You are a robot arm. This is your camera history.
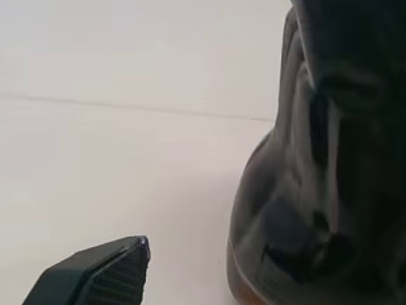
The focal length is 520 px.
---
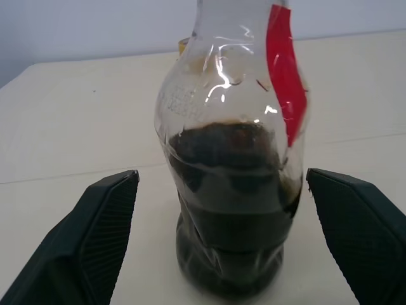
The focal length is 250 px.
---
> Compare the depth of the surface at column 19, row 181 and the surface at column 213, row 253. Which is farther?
surface at column 19, row 181
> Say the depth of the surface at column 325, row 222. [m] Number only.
0.086
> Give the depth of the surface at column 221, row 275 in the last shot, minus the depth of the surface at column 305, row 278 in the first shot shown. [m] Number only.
0.025
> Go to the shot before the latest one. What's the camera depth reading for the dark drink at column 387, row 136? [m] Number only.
0.067
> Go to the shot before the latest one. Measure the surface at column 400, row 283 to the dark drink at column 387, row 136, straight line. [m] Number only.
0.031
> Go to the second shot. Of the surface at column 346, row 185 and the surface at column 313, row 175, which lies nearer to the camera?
surface at column 346, row 185
